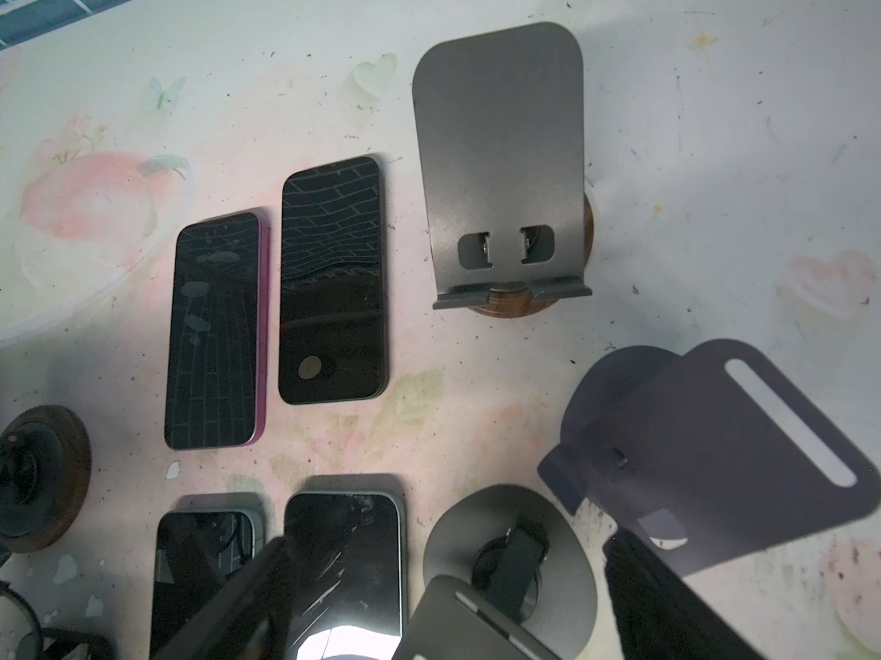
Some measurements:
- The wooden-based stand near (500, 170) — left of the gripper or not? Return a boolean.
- false
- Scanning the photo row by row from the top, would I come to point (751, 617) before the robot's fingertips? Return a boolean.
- false
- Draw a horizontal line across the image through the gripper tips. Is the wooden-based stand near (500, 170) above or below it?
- above
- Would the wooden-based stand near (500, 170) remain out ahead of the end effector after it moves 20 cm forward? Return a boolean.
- false
